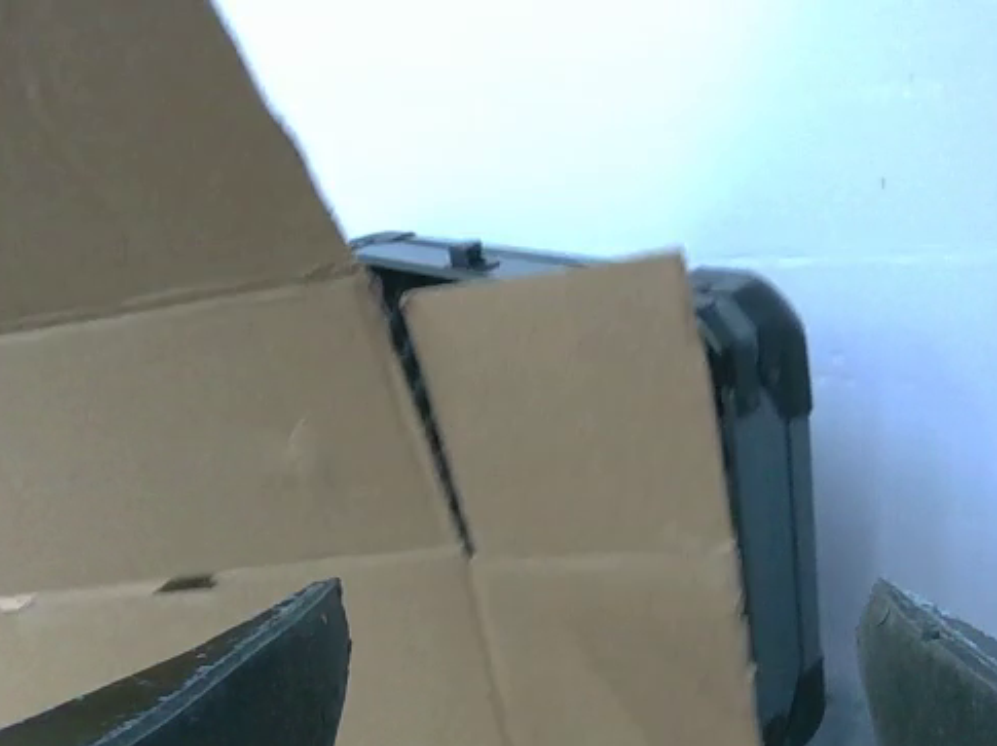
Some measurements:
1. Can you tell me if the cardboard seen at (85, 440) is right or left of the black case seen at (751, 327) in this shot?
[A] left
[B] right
A
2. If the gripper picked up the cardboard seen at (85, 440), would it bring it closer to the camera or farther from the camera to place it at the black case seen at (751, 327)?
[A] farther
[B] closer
A
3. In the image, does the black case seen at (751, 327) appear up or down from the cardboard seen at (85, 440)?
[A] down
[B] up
B
